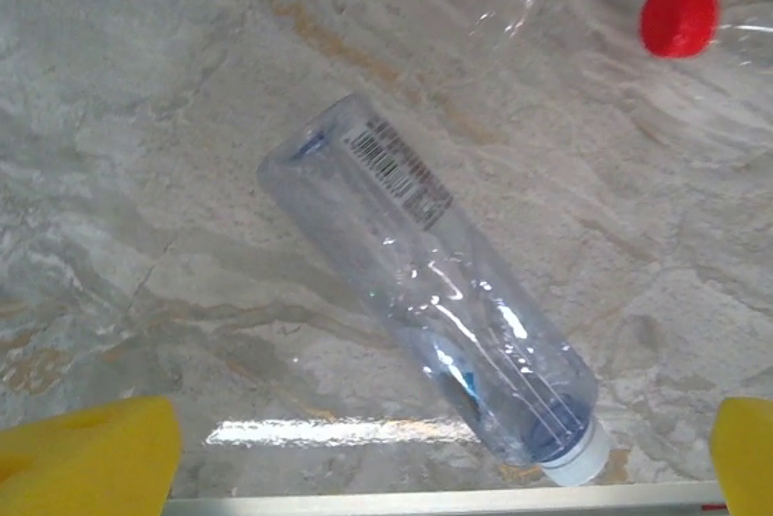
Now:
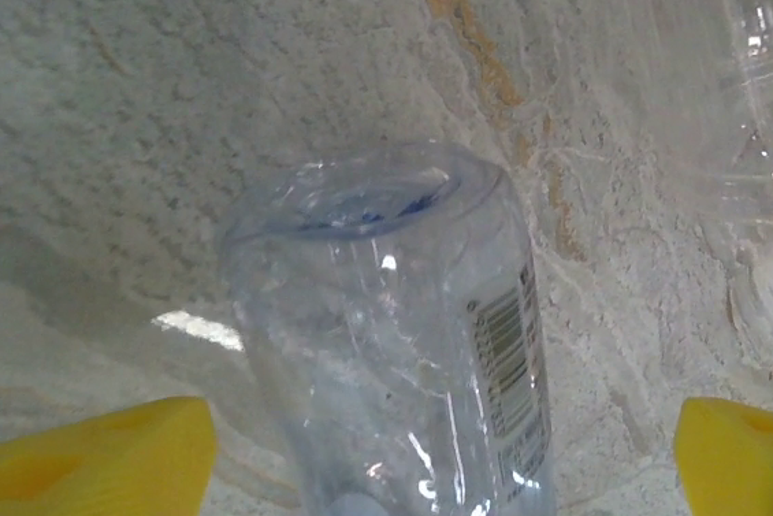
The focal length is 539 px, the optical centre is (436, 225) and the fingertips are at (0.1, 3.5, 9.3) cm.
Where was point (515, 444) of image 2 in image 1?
[410, 201]
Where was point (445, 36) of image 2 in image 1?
[339, 64]
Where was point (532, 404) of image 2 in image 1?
[413, 182]
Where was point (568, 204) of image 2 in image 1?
[464, 114]
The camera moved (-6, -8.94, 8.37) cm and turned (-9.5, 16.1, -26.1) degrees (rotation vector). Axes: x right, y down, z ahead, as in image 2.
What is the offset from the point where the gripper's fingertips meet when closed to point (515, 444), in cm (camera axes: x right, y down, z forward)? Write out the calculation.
In image 1: (410, 201)
Lens distortion: small
With the camera's turn undone = (410, 201) rotated by (9.5, -16.1, 26.1) degrees = (290, 63)
Parallax in y = 63 - 444 = -381 px
Pixels from centre = 63 - 225 = -162 px
Depth = (focal length * move down - pixels from centre * move ahead) / parallax = (539 * (-8.94) - (-162) * 8.37) / (-381) = (-4818.66 - (-1355.94)) / (-381) = -3462.72 / (-381) = 9.1 cm
Right of the camera = (x - centre x) * depth / focal length = (515 - 436) * 9.1 / 539 = 1.3 cm
Down from the camera = (y - centre y) * depth / focal length = (444 - 225) * 9.1 / 539 = 3.7 cm
From the fingertips = (right, down, depth) - fingertips = (1.3, 3.7, 9.1) - (0.1, 3.5, 9.3) = (1.2, 0.2, -0.2) cm
Between the fingers? yes
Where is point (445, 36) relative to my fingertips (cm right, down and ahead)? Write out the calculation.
In image 1: (339, 64)
Lens distortion: small
With the camera's turn undone = (339, 64) rotated by (9.5, -16.1, 26.1) degrees = (281, -122)
Parallax in x = 281 - 445 = -164 px
Pixels from centre = 281 - 436 = -155 px
Depth = (focal length * move right - pixels from centre * move ahead) / parallax = (539 * (-6) - (-155) * 8.37) / (-164) = (-3234 - (-1297.35)) / (-164) = -1936.65 / (-164) = 11.8 cm
Right of the camera = (x - centre x) * depth / focal length = (445 - 436) * 11.8 / 539 = 0.2 cm
Down from the camera = (y - centre y) * depth / focal length = (36 - 225) * 11.8 / 539 = -4.1 cm
From the fingertips = (right, down, depth) - fingertips = (0.2, -4.1, 11.8) - (0.1, 3.5, 9.3) = (0.1, -7.6, 2.5) cm
Between the fingers? no
